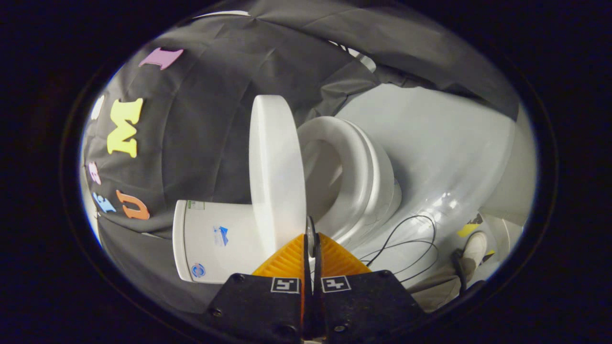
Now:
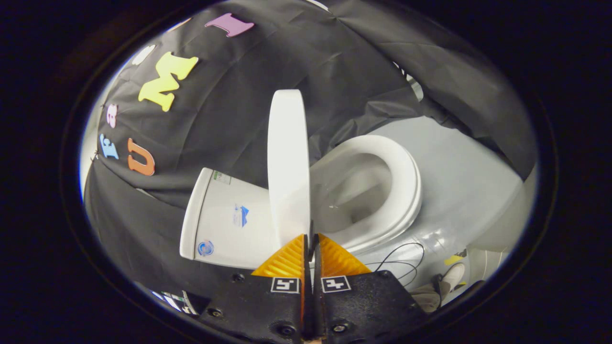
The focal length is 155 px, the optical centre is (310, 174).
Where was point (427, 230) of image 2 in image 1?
[427, 200]
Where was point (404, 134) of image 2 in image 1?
[369, 108]
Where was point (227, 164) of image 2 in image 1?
[208, 189]
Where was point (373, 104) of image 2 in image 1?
[327, 87]
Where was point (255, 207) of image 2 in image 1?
[233, 225]
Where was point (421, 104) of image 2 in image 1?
[376, 73]
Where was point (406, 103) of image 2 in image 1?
[360, 77]
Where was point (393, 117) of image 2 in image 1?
[351, 94]
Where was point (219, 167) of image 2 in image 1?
[200, 195]
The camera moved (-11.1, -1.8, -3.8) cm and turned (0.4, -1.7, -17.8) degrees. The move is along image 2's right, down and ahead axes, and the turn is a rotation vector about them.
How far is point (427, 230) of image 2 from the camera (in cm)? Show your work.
Same point in image 1: (427, 200)
Lens distortion: too large to triangulate
Estimated depth ≈ 44.9 cm
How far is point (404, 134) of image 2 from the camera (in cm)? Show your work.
Same point in image 1: (369, 108)
Lens distortion: too large to triangulate
Estimated depth ≈ 74.2 cm
